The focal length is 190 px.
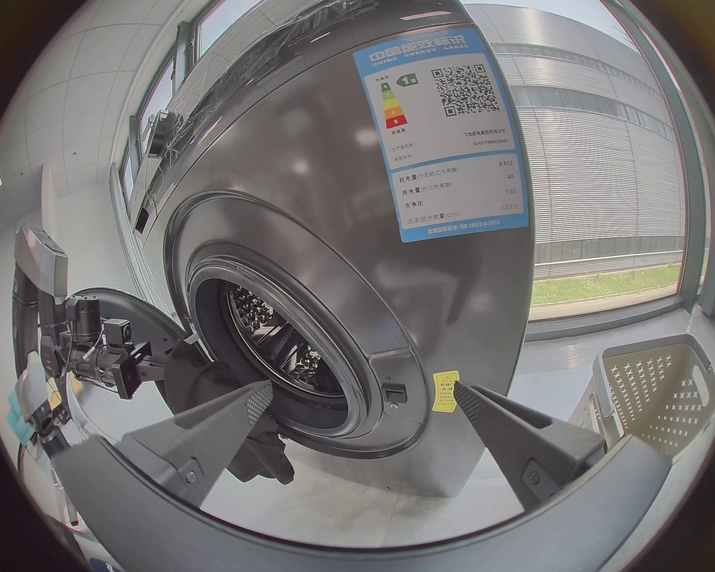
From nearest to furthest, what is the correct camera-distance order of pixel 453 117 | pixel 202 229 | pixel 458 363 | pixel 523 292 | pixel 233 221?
pixel 453 117 < pixel 523 292 < pixel 458 363 < pixel 233 221 < pixel 202 229

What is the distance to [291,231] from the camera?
12.5 centimetres

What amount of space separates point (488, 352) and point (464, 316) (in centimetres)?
3.4

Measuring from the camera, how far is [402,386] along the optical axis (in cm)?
15.6

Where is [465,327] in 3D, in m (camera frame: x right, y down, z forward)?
(0.066, 0.026, 0.108)

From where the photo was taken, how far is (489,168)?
0.229ft

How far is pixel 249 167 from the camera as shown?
0.363 ft

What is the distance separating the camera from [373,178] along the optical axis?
91mm

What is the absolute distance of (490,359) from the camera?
110 millimetres

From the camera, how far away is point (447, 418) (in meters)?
0.15

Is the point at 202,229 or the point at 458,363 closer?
the point at 458,363

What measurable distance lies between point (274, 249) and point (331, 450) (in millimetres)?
375

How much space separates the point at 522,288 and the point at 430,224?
62 mm

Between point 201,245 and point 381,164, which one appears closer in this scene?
point 381,164

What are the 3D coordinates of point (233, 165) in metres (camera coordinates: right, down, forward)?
(-0.092, -0.089, 0.114)

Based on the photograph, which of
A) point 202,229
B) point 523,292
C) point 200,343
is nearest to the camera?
point 523,292

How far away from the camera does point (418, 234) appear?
0.10 m

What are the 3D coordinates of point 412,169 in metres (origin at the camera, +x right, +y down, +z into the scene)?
(0.026, -0.056, 0.083)

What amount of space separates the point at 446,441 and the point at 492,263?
0.20 metres

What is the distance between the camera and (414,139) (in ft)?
0.25

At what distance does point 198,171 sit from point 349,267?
0.17 m

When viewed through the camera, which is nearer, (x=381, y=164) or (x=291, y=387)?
(x=381, y=164)

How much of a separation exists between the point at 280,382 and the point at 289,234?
367 millimetres
